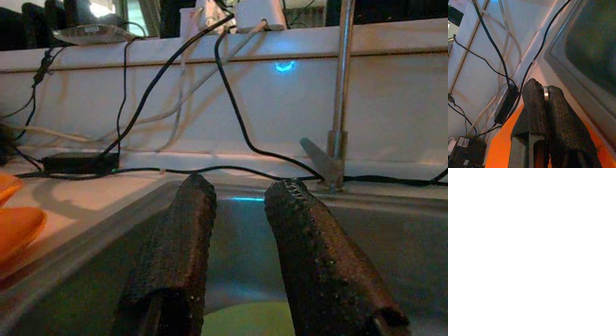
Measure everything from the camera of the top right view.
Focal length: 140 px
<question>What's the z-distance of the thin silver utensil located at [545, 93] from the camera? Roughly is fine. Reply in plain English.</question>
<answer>0.09 m or so.</answer>
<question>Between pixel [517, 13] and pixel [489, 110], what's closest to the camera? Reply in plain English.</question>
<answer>Should be pixel [517, 13].</answer>
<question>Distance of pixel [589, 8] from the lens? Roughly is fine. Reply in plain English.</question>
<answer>It's about 0.33 m away.</answer>
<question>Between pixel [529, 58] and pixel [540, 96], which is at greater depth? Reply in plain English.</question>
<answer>My answer is pixel [529, 58].</answer>
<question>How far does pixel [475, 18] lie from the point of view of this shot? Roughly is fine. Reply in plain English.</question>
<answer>Looks like 0.37 m.</answer>
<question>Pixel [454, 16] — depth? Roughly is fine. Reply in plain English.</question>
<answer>0.42 m, roughly.</answer>
